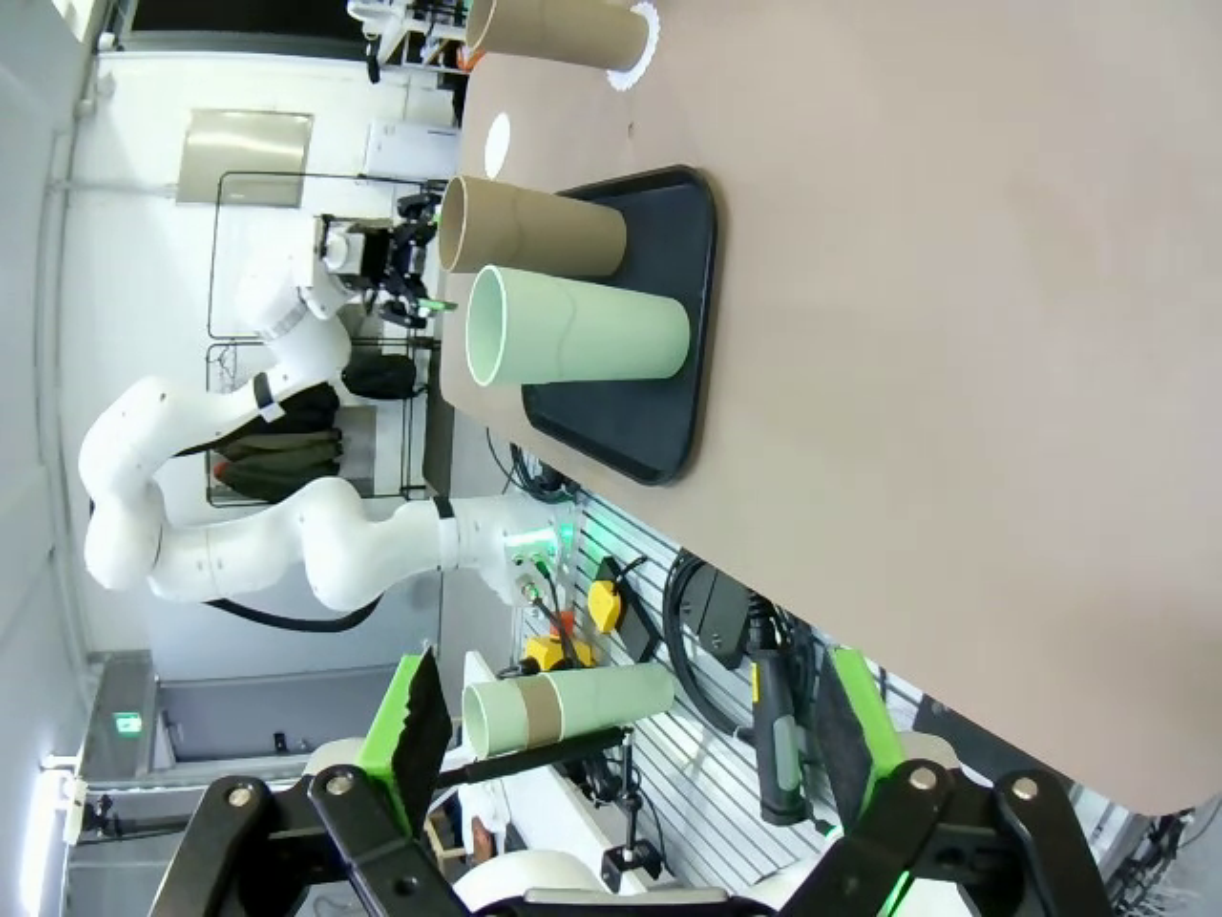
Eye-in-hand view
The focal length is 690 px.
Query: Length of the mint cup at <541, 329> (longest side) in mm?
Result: 173 mm
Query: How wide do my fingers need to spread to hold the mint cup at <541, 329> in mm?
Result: 73 mm
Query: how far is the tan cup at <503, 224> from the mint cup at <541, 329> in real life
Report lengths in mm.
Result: 148 mm
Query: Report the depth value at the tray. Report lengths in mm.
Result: 610 mm
